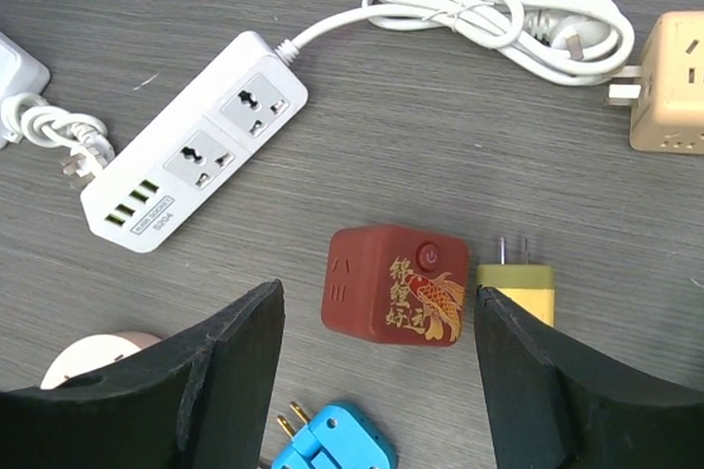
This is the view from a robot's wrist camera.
<question>Right or left: which direction should I push the white power strip to widen its gap from the photo's centre line? Return JSON.</question>
<answer>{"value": "left"}</answer>
<question>If a vertical crop line were drawn between the white power strip and the red cube socket, which side, right or left, should you keep to retain the red cube socket? Return JSON.</question>
<answer>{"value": "right"}</answer>
<question>If objects were handed over in order from the top of the image to the bottom, which of the white power strip or the red cube socket would be handed over last? Return JSON.</question>
<answer>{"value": "the red cube socket"}</answer>
